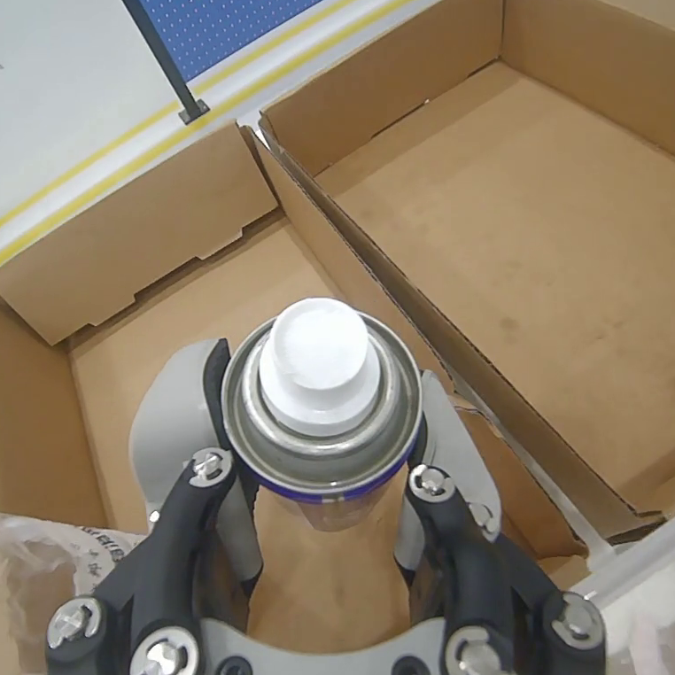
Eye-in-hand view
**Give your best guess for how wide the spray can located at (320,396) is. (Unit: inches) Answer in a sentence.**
In reality, the spray can located at (320,396) is 2.0 inches wide.

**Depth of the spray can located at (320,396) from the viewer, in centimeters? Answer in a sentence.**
The distance from the camera to the spray can located at (320,396) is 8.6 centimeters.

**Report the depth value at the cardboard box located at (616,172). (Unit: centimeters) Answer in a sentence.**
The cardboard box located at (616,172) has a depth from the camera of 26.4 centimeters.

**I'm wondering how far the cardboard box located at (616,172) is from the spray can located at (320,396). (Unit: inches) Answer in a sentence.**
Measured in 3D, the distance from the spray can located at (320,396) to the cardboard box located at (616,172) is 11.6 inches.

